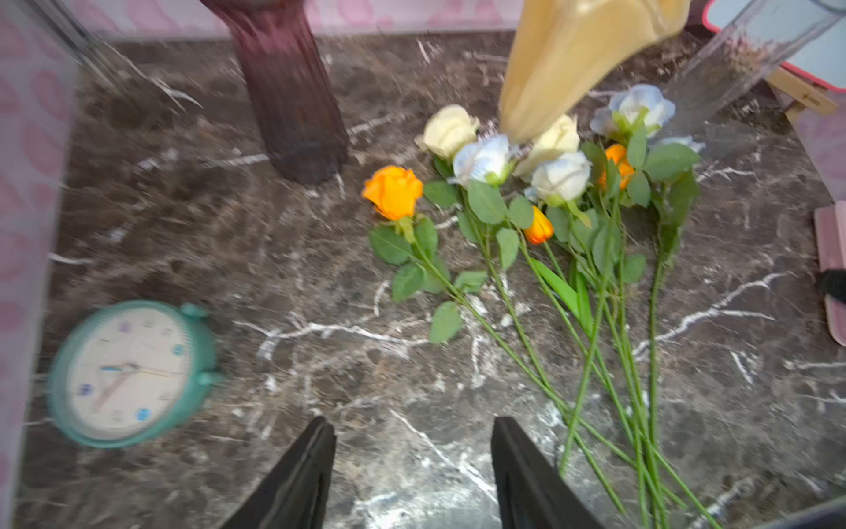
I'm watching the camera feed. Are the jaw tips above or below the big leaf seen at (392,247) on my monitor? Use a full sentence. The jaw tips appear below the big leaf seen at (392,247) in the photo.
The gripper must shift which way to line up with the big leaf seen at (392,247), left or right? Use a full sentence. To grasp the big leaf seen at (392,247), the jaws have to slide left.
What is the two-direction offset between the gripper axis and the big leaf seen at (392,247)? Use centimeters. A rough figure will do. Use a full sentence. It's 3 cm left and 6 cm down in the gripper's frame.
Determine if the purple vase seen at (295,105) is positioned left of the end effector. yep
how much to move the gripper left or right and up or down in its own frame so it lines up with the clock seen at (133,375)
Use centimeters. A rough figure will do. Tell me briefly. Move 27 cm left and 13 cm down.
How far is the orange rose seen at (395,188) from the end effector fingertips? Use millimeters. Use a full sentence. The gap between the jaw tips and the orange rose seen at (395,188) is about 282 mm.
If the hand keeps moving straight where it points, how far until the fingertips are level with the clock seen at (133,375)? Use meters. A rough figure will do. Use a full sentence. The approach depth from the fingertips to the clock seen at (133,375) is about 0.14 m.
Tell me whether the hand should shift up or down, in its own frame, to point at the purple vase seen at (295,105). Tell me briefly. You'd move up.
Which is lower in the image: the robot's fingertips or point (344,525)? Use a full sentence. Point (344,525) is lower in the image.
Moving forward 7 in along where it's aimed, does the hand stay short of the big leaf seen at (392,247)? yep
